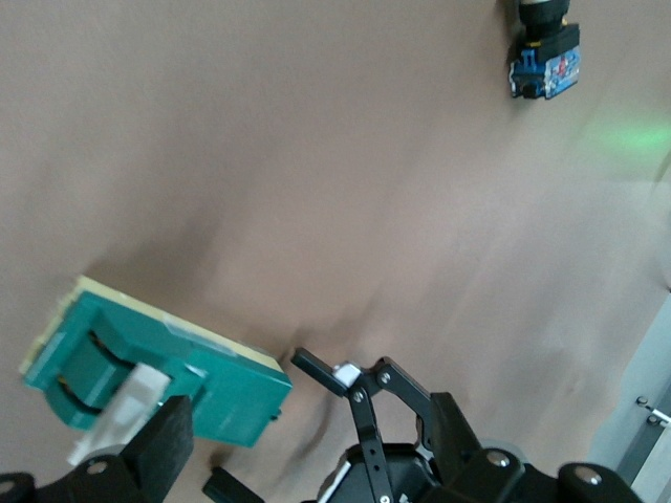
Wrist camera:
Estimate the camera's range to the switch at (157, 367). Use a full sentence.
The distance between the camera and the switch at (157, 367) comes out to 0.167 meters.

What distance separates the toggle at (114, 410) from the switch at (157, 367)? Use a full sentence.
A string stretched from the toggle at (114, 410) to the switch at (157, 367) would measure 0.022 meters.

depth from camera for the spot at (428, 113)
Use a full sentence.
The spot at (428, 113) has a depth from the camera of 0.258 meters.

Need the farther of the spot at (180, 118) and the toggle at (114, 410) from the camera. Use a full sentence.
Given the spot at (180, 118) and the toggle at (114, 410), the farther one from the lens is the spot at (180, 118).

